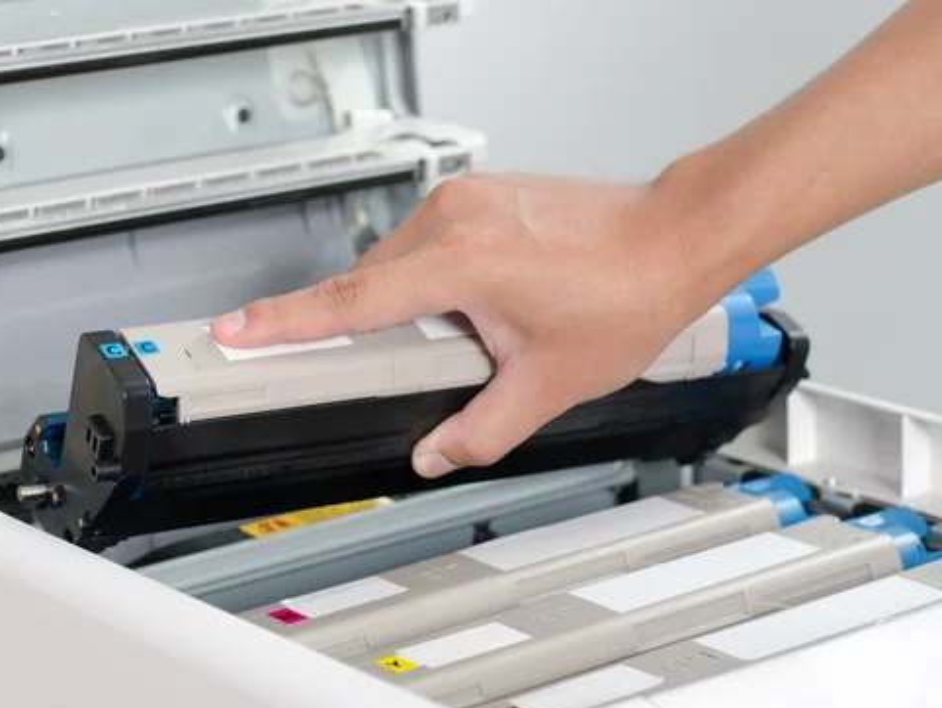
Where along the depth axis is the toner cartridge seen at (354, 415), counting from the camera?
1.089 m.
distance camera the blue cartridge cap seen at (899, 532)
1.159 m.
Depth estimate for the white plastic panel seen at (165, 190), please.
1.213 m.
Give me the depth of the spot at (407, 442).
1.108 m.
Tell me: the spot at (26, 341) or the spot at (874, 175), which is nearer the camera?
The spot at (874, 175).
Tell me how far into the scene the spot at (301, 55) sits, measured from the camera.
1.300 m.
